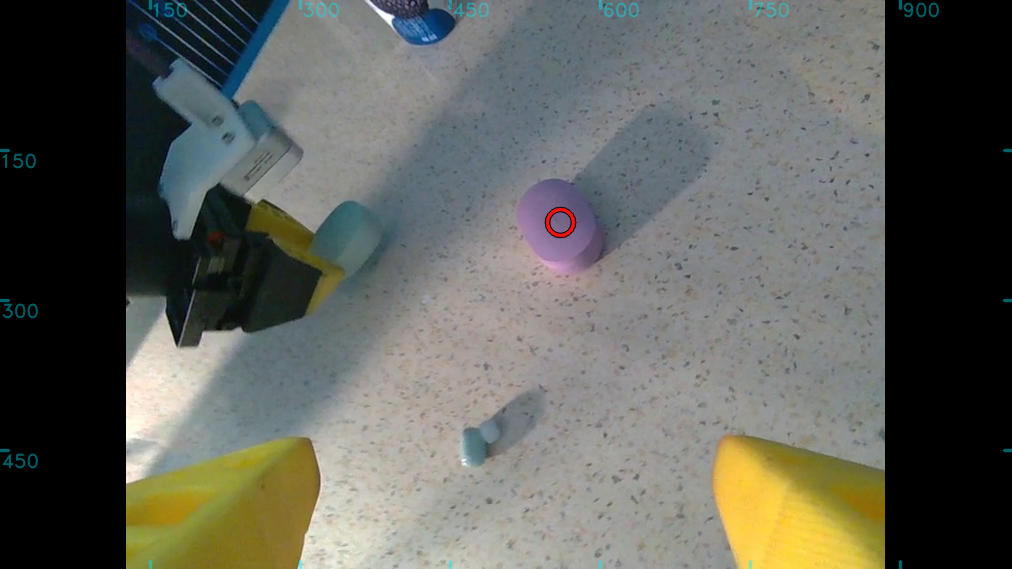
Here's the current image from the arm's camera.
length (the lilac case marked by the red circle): 0.059 m
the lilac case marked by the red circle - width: 0.041 m
